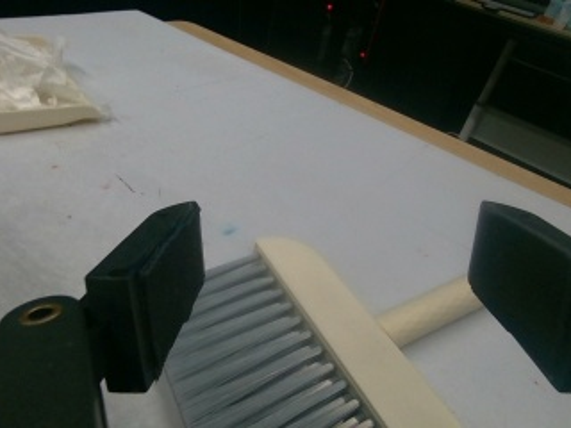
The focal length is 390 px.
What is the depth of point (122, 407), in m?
0.16
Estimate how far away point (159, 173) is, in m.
0.29
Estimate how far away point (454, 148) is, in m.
0.47
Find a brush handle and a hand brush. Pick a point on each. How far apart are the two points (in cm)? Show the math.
Brush handle: at (434, 309), depth: about 23.4 cm
Hand brush: at (286, 361), depth: about 18.3 cm
Offset in the image plane: about 8.8 cm
Depth offset = 23.4 - 18.3 = 5.1 cm
Distance = sqrt(offset in the image plane^2 + depth offset^2) = sqrt(8.8^2 + 5.1^2) = 10.2 cm
